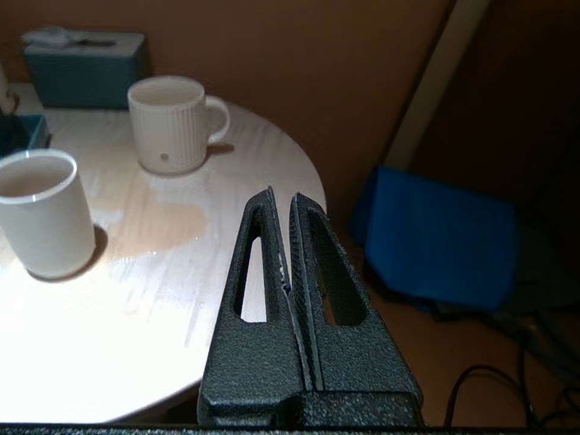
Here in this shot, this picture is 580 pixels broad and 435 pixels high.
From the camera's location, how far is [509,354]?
0.695 meters

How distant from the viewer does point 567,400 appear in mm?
642

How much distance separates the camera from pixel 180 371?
0.301m

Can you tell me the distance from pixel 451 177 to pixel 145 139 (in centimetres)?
65.1

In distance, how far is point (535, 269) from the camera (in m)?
0.787

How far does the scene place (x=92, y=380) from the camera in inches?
11.30

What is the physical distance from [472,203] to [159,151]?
62.7 cm

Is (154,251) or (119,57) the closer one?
(154,251)

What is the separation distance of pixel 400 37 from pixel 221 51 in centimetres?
32.5

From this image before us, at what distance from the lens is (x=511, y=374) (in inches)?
26.19

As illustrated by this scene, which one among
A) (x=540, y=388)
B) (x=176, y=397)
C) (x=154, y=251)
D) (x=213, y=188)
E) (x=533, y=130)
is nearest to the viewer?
(x=176, y=397)

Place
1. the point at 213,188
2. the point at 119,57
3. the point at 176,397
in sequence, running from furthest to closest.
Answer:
1. the point at 119,57
2. the point at 213,188
3. the point at 176,397

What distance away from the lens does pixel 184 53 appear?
69.4 cm

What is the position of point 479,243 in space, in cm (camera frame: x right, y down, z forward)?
(35.8, 5.0, 77.1)

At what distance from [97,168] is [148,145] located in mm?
87

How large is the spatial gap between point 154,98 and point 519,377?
718 mm

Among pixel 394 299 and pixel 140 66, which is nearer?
pixel 140 66

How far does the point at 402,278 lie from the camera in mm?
731

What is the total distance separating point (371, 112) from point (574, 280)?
0.502 m

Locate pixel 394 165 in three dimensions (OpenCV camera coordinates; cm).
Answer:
(22.8, -11.7, 88.6)

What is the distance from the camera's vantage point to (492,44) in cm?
68.1

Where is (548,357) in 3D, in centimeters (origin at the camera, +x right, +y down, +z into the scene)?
(44.1, 24.1, 69.9)

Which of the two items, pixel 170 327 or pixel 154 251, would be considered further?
pixel 154 251
